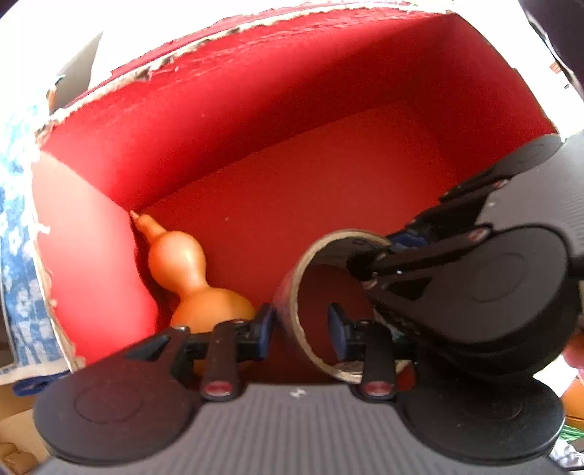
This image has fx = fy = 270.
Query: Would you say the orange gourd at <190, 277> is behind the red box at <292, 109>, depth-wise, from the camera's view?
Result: no
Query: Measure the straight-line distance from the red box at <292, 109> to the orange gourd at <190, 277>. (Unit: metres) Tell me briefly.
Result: The distance from the red box at <292, 109> to the orange gourd at <190, 277> is 0.138 m.
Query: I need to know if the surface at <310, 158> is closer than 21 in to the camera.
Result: yes
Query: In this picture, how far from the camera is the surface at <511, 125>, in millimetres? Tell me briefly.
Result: Seen from the camera, the surface at <511, 125> lies at a depth of 134 mm.
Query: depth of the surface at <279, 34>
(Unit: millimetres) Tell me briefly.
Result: In this image, the depth of the surface at <279, 34> is roughly 113 mm.
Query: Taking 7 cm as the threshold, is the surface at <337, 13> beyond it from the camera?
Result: yes
